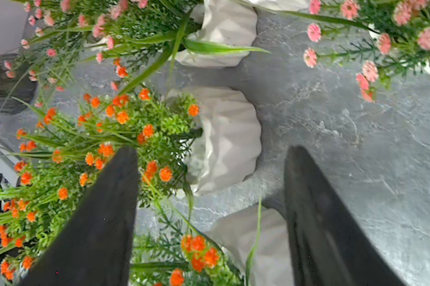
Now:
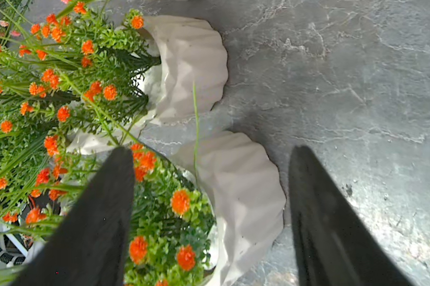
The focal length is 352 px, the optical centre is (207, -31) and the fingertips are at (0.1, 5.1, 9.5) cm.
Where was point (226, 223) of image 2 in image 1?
out of view
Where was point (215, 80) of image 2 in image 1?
[251, 154]
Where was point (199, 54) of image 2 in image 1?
[238, 130]
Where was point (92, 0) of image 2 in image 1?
[146, 77]
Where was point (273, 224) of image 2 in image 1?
out of view
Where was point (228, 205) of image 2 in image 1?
out of view
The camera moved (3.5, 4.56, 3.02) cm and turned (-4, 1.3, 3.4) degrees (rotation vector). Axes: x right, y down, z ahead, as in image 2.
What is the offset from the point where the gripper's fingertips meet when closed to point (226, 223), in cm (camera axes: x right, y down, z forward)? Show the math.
In image 1: out of view, so can't triangulate
Depth by eye ≈ 22.9 cm
Right of the camera ≈ 1.2 cm
Down from the camera ≈ 15.5 cm
From the fingertips = (right, down, depth) - fingertips = (1.2, 15.5, 22.9) - (0.1, 5.1, 9.5) = (1.1, 10.4, 13.4) cm
Is that point where the fingertips would close? no
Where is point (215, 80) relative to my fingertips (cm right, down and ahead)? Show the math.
In image 1: (251, 154)
Lens distortion: small, but non-square pixels can throw off triangulation
Depth by eye ≈ 31.6 cm
Right of the camera ≈ 0.7 cm
Down from the camera ≈ 9.3 cm
From the fingertips = (right, down, depth) - fingertips = (0.7, 9.3, 31.6) - (0.1, 5.1, 9.5) = (0.6, 4.2, 22.1) cm
Is that point where the fingertips would close? no
